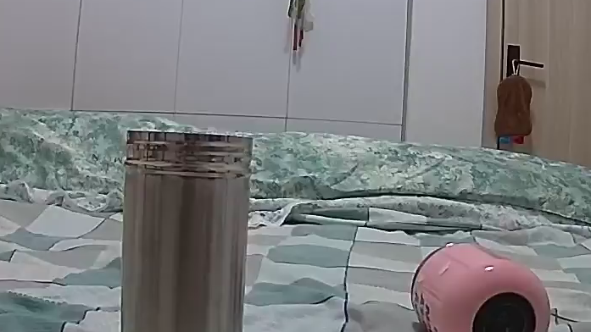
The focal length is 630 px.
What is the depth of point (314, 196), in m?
1.157
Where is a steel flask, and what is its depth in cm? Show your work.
Pixel: (185, 281)
Opposite edges: (121, 283), (244, 288)
Span in pixels = √((244 − 121)² + (288 − 283)²) = 123 px
Real span ≈ 5.9 cm
Depth = focal length × real span ÷ span in pixels = 630 × 5.9 ÷ 123 = 30.2 cm
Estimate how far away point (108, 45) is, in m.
2.374
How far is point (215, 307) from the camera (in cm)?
29.2
